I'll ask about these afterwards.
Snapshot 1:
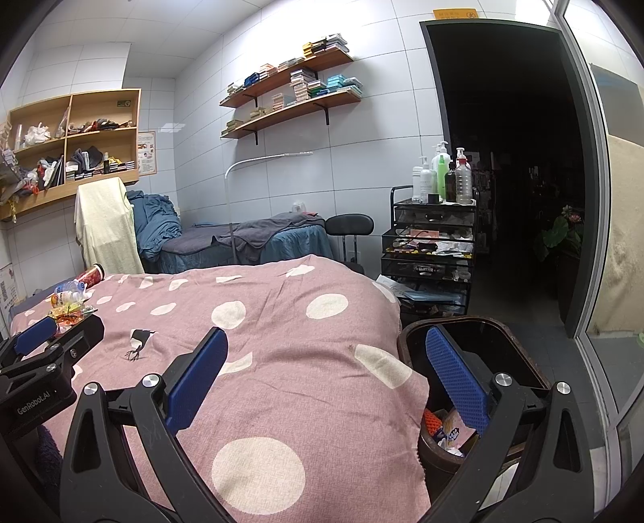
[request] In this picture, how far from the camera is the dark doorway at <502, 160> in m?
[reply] 2.42 m.
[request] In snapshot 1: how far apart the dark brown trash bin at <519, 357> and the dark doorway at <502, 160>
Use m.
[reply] 3.24 m.
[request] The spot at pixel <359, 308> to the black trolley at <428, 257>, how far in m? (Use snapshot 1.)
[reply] 0.49 m.
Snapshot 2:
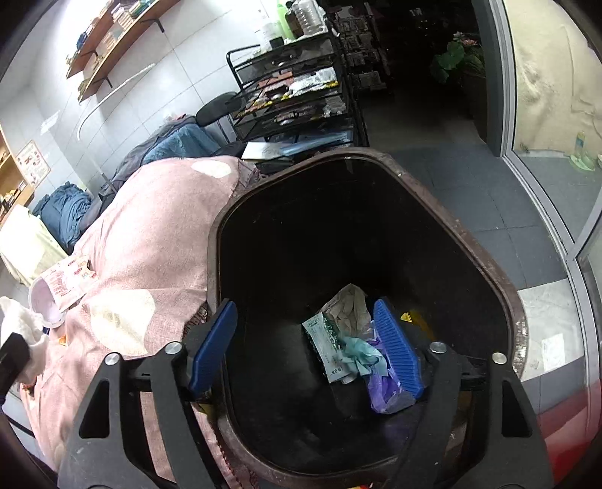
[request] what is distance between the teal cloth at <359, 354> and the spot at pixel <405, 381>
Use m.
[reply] 0.28 m.
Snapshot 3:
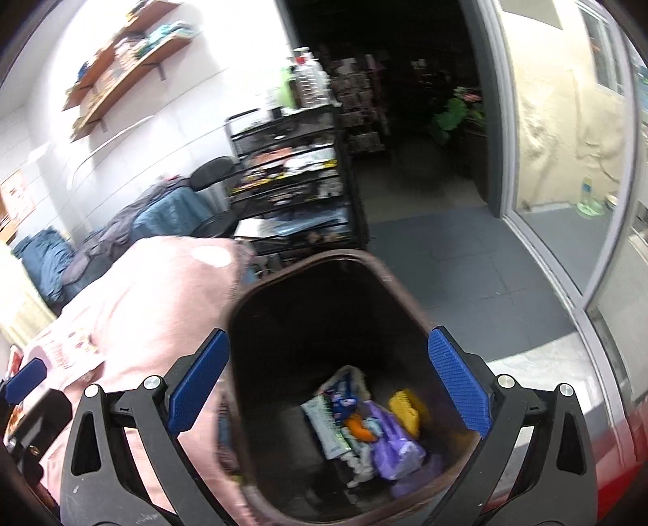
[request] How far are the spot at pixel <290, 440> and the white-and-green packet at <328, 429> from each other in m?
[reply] 0.07 m.
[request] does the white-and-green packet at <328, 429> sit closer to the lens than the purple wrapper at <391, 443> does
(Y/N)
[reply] N.
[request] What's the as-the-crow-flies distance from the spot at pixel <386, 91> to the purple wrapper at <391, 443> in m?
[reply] 3.37 m.
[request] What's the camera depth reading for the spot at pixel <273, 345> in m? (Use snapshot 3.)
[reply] 0.36 m.
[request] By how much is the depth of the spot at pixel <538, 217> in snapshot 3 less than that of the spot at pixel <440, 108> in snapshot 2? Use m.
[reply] 0.61 m.
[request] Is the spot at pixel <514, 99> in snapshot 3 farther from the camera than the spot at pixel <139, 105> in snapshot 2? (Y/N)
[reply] N.
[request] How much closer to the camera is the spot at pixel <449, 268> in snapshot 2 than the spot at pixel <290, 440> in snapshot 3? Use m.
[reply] 0.18 m.
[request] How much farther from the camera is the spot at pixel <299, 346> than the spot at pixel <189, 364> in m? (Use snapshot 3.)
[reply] 0.32 m.
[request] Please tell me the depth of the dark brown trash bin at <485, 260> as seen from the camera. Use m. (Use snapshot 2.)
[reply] 0.12 m.
